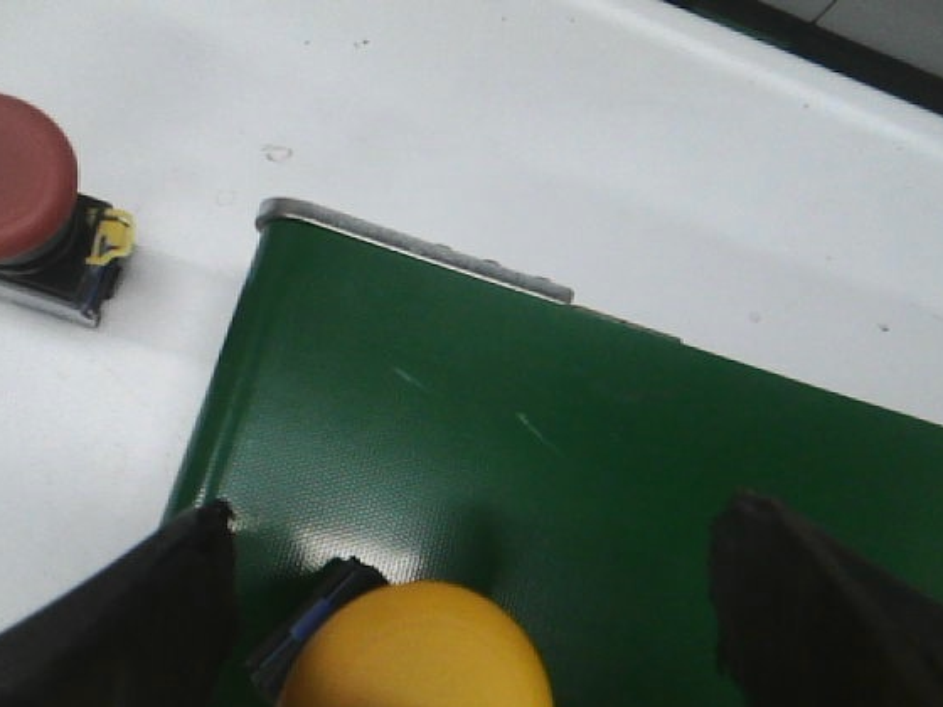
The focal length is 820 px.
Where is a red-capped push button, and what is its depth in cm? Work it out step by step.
Position in the image: (5, 159)
Edge pixels: (6, 96), (6, 261)
Apparent span = 261 - 96 = 165 px
Real span ≈ 3.6 cm
Depth = focal length × real span / apparent span = 820 × 3.6 / 165 = 17.9 cm
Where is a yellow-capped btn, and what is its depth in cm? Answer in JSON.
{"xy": [416, 702], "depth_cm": 10.6}
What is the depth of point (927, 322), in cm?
32.7
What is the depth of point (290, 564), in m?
0.181
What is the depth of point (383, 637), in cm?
11.0
